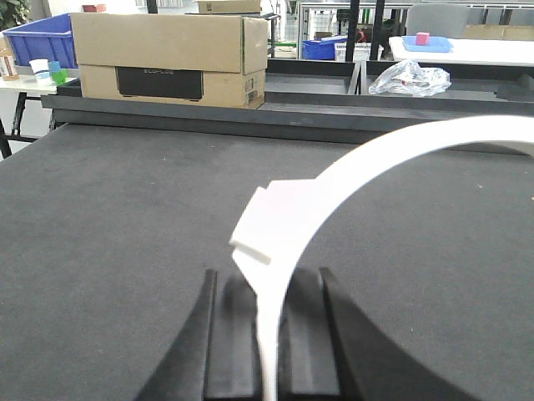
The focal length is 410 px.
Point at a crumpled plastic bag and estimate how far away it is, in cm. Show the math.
Position in the image: (408, 78)
Endpoints: (378, 77), (450, 80)
Size in the image = sqrt((450 - 378)^2 + (80 - 77)^2) = 72 px
Real size ≈ 27.0 cm
Depth = focal length * real size / size in the image = 410 * 27.0 / 72 = 153.8 cm
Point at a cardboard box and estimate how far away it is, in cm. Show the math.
Position in the image: (170, 55)
Endpoints: (76, 59), (267, 62)
Size in the image = sqrt((267 - 76)^2 + (62 - 59)^2) = 191 px
Real size ≈ 53.5 cm
Depth = focal length * real size / size in the image = 410 * 53.5 / 191 = 114.8 cm
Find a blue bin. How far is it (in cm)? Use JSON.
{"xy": [37, 38], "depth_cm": 187.3}
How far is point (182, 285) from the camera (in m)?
0.59
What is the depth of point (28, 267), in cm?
63.8
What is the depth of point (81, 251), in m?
0.69
